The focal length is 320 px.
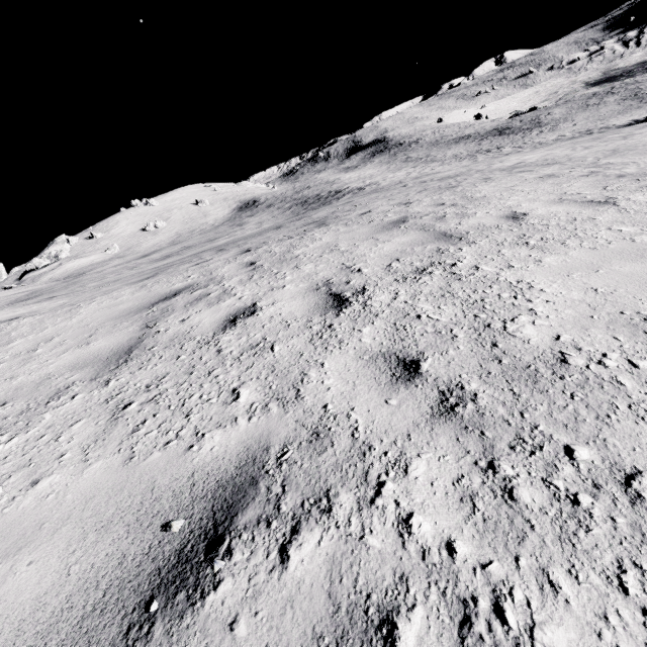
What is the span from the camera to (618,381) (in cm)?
158

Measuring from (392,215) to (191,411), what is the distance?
5.93 meters

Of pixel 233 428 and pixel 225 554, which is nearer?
pixel 225 554

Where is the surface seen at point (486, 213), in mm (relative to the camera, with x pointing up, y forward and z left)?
(1769, 5219, -2634)

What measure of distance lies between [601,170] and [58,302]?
11.9 m

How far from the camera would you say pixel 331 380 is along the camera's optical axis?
2.09m

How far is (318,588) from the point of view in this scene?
108 cm

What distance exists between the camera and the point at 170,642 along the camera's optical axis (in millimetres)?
1035

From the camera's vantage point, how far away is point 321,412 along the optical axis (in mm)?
1836

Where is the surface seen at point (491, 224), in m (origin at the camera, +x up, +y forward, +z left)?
(1.39, 4.56, -2.37)

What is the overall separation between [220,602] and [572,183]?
311 inches

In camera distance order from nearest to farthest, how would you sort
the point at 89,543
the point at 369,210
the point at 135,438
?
the point at 89,543 → the point at 135,438 → the point at 369,210

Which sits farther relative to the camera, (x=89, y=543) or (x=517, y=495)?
(x=89, y=543)

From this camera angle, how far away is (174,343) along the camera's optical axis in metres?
3.19

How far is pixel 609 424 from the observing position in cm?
139

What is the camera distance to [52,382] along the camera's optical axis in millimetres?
2982

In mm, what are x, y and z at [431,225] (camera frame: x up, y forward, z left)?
(1588, 5266, -1752)

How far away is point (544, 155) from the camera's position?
49.2 feet

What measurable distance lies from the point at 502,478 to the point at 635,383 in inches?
34.9

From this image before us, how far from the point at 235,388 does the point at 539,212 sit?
16.0ft

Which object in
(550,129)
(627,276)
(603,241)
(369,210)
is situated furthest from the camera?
(550,129)

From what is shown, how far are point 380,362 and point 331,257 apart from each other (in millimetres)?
2944

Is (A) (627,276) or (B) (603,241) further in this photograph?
(B) (603,241)
